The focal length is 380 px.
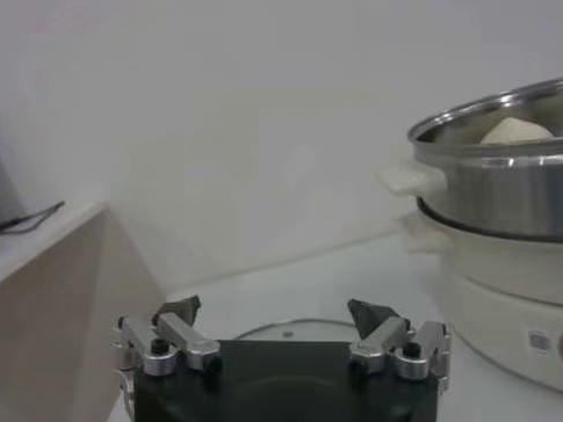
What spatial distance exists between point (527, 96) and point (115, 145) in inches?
23.92

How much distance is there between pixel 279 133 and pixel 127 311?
18.04 inches

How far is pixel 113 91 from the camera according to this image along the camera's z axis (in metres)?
0.62

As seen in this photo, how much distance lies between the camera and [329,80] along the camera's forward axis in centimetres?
61.6

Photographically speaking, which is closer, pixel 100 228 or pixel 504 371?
pixel 504 371

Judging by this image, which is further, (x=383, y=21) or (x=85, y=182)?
(x=85, y=182)

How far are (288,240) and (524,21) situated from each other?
0.49 metres

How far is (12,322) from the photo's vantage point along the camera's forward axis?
74.8cm

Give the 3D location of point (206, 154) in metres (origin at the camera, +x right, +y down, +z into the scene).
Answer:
(-0.131, -0.097, 0.653)

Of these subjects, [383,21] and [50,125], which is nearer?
[383,21]

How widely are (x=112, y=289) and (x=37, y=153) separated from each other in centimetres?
28.6

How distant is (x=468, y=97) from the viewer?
617 mm

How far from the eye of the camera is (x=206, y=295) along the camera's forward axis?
659mm

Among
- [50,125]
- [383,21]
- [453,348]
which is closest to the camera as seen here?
[453,348]

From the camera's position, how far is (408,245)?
0.38 metres

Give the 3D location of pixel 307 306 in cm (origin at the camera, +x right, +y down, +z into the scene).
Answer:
(3.5, 13.6, 54.8)

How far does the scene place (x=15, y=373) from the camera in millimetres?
784

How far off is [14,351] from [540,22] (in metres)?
1.12

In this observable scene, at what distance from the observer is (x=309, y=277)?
62.0cm

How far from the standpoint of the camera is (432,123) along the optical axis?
0.43 meters

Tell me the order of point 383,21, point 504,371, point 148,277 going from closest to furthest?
point 504,371, point 383,21, point 148,277

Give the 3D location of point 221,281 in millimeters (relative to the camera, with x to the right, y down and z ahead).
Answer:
(-112, 129, 698)

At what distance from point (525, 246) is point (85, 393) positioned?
0.87 meters
